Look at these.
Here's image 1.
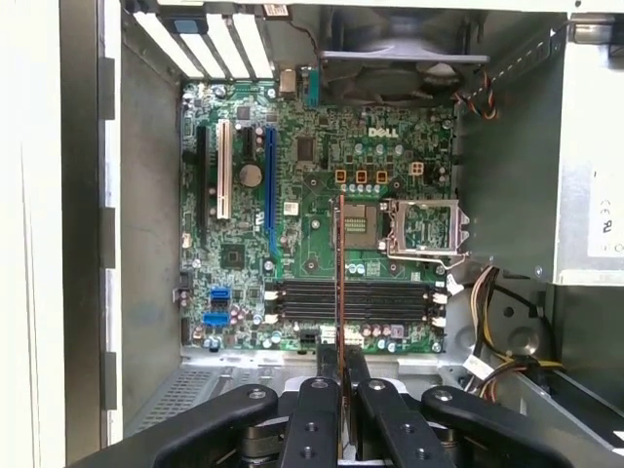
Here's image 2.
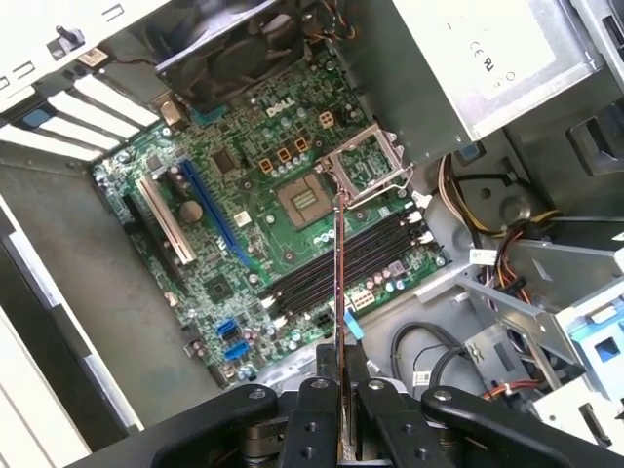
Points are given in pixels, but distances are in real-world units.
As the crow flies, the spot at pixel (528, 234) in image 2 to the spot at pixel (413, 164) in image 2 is 10.6 cm.
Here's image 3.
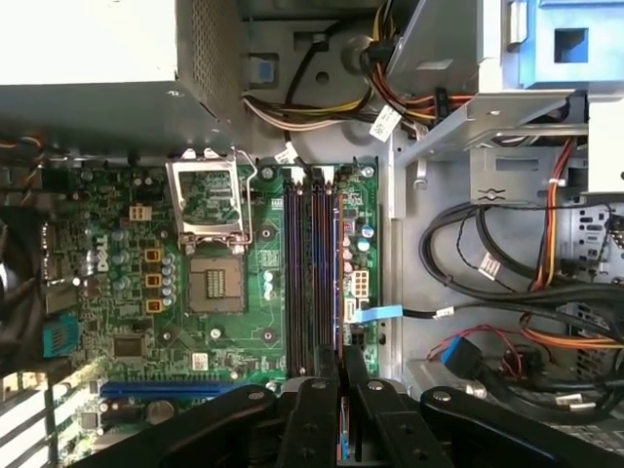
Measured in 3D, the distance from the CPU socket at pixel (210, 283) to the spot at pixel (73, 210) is 11.4 cm.
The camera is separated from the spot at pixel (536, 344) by 28.6 cm.
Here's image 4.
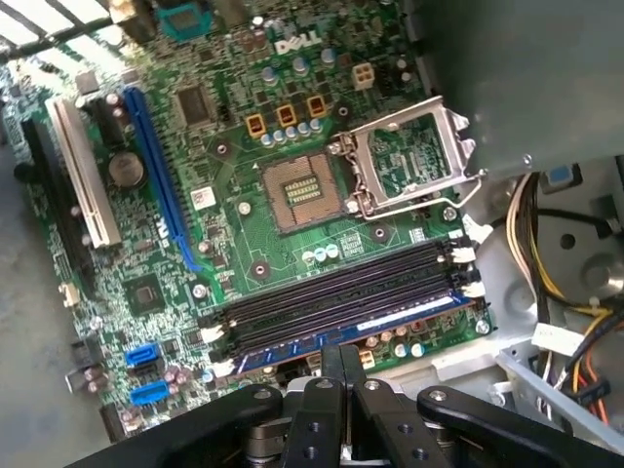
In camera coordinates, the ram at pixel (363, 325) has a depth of 21.2 cm.
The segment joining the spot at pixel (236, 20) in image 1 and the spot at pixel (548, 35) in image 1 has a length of 18.3 cm.
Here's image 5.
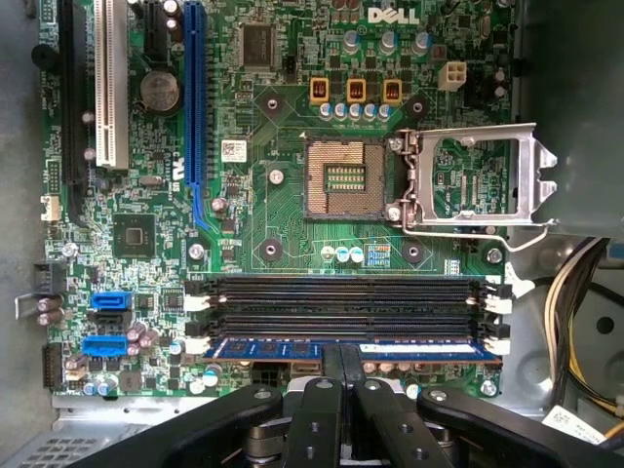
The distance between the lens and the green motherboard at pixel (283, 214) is 20.2 cm.
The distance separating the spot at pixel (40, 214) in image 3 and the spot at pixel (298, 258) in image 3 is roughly 16.5 cm.
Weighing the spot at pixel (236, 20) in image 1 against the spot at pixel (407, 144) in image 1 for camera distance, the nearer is the spot at pixel (236, 20) in image 1.
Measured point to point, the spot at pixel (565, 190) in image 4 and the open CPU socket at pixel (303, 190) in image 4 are 16.5 cm apart.
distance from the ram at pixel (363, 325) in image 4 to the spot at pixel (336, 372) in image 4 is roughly 8.1 cm
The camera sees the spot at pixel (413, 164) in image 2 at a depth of 32.3 cm.
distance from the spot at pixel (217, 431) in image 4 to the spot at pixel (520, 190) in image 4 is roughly 20.4 cm
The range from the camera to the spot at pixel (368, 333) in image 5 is 19.9 cm.
